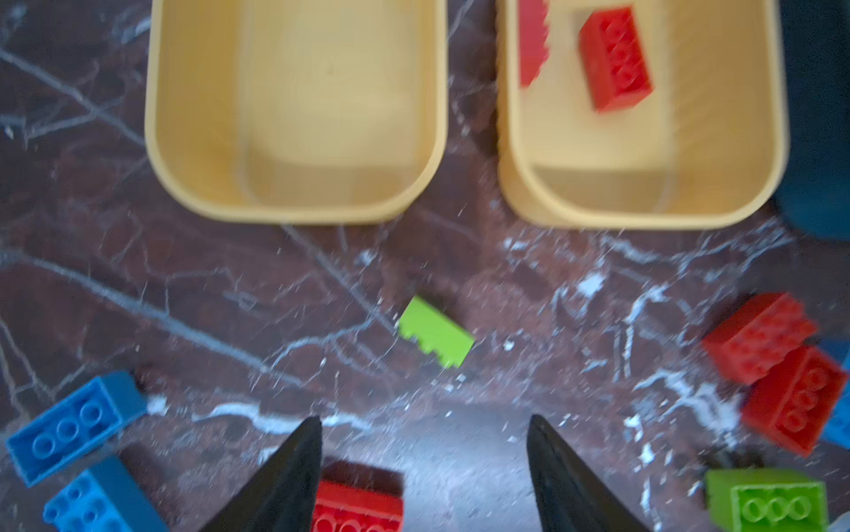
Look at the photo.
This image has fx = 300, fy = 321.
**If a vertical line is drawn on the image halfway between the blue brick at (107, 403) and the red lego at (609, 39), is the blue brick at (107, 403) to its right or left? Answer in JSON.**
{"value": "left"}

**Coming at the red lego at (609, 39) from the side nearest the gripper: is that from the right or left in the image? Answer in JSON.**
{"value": "left"}

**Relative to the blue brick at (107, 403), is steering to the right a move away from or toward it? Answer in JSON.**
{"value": "away from"}

